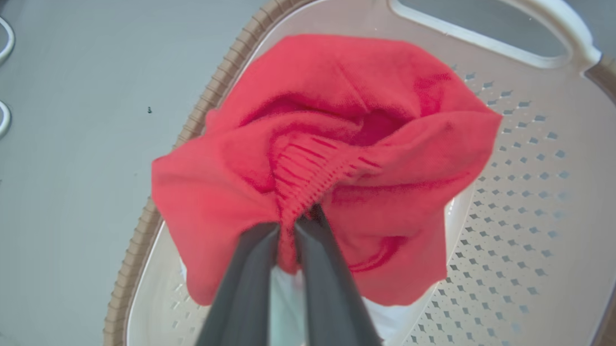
How far is the red garment at 328,141 from where the picture was taken? Tell me briefly. Answer: The red garment at 328,141 sits about 89 millimetres away.
How far is the red garment at 328,141 located from the cream basket at 523,225? Tell me briefly. Answer: It's about 178 millimetres.
What is the direct line distance between the spot at 195,74 and the spot at 141,179? Tell me briefly. Answer: I get 144 millimetres.
